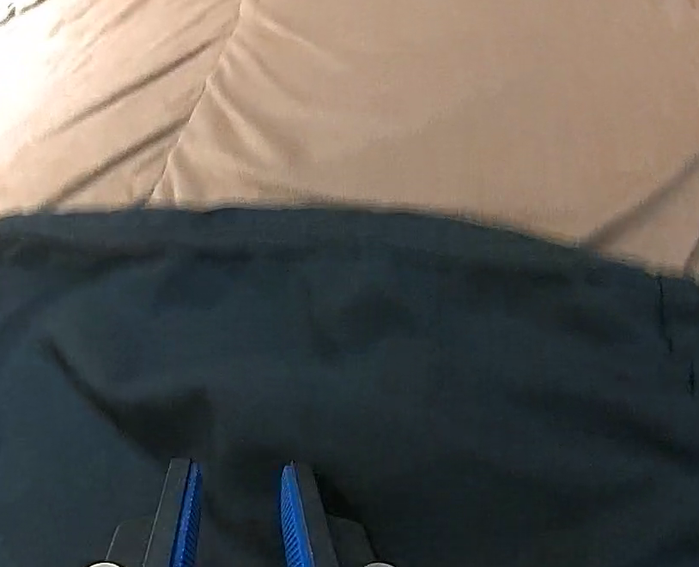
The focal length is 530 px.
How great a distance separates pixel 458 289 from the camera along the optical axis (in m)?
0.212

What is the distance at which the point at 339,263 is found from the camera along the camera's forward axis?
0.230 meters

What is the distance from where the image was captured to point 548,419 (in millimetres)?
175

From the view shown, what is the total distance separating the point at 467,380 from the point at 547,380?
0.029m

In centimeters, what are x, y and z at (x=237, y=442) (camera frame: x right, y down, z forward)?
(-3.9, 5.7, 18.6)

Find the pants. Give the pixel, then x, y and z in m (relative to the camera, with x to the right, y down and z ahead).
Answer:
(416, 382), at (0.025, 0.034, 0.192)

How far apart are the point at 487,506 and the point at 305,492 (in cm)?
8.4

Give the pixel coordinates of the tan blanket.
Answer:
[416,47]

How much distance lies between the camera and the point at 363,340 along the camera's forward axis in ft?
0.679

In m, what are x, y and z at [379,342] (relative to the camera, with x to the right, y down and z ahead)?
(0.012, 0.022, 0.205)

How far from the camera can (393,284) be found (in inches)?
8.59

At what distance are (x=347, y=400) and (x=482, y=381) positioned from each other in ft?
0.160

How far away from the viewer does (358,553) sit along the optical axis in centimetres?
9.0

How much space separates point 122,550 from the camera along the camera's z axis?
0.271 feet

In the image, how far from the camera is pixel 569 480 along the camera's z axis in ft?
0.533

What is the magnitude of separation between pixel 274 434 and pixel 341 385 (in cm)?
3.0
